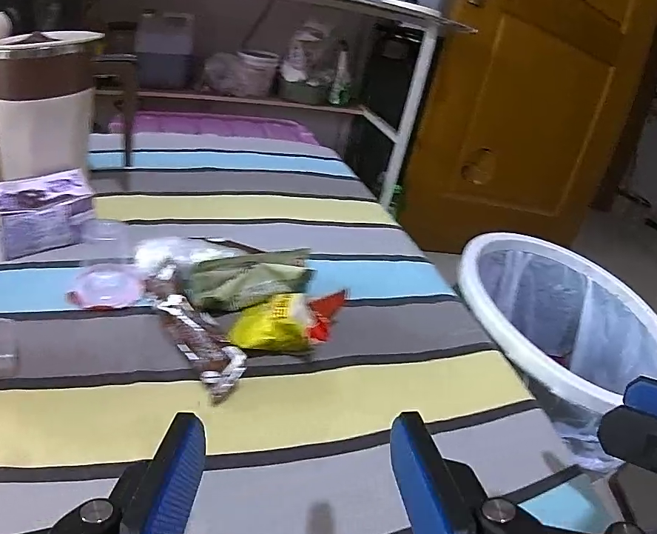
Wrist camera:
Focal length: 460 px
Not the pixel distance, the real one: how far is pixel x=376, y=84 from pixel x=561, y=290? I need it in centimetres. 102.6 centimetres.
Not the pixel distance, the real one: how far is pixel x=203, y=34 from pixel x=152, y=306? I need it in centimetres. 121.7 centimetres.
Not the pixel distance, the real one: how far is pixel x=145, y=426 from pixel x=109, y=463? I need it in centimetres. 2.5 centimetres.
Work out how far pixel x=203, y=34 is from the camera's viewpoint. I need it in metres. 1.194 metres.
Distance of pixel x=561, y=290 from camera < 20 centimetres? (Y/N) N.
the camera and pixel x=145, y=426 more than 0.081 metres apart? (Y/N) Y.
